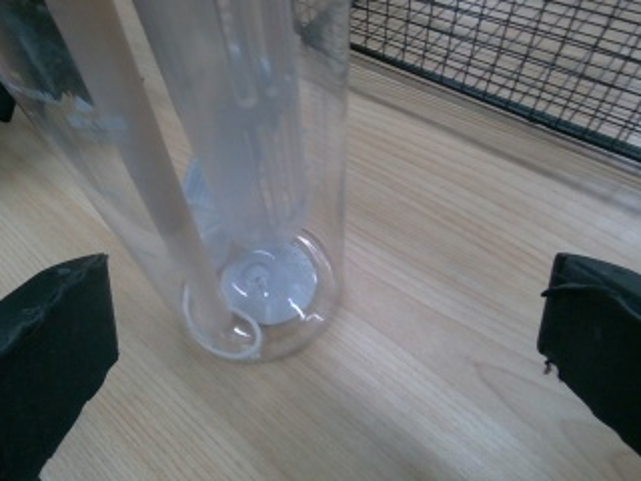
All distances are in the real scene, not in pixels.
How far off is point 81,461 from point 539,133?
0.253 m

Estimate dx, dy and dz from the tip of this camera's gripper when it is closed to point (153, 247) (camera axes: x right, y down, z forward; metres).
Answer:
(-0.052, -0.004, 0.018)

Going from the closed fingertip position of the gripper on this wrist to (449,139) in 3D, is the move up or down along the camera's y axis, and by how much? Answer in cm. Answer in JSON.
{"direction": "up", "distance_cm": 6.0}

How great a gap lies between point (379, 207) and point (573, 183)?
0.091 m

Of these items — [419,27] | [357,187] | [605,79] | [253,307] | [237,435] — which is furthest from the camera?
[419,27]

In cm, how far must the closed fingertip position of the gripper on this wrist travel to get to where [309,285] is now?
7.0

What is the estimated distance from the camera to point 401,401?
0.512 feet

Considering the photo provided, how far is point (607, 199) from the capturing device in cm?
20.4

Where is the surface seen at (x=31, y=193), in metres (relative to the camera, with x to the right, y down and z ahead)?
(-0.159, -0.026, 0.228)

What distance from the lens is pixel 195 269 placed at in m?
0.140

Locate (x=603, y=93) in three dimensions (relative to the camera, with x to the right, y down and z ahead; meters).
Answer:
(0.154, -0.080, 0.247)

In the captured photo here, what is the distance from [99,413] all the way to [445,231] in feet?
0.525

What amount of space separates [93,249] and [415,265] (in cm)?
15.1

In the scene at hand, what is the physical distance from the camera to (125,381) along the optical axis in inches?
6.46

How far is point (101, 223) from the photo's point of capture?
212 mm

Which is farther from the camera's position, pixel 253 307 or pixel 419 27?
pixel 419 27

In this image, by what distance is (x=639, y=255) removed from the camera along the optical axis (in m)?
0.187

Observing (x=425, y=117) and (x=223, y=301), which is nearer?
(x=223, y=301)

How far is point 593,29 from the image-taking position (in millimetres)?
283

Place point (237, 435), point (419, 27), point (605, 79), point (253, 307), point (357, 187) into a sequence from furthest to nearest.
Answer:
1. point (419, 27)
2. point (605, 79)
3. point (357, 187)
4. point (253, 307)
5. point (237, 435)

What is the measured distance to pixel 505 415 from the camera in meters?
0.152

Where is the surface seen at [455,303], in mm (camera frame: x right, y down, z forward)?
(54, 25, 178)

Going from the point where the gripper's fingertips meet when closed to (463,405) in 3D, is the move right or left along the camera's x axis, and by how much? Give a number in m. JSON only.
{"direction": "right", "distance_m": 0.049}

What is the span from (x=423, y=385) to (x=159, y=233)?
0.106 metres

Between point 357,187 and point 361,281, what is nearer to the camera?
point 361,281

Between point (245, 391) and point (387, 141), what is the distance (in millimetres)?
147

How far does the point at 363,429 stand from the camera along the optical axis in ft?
0.495
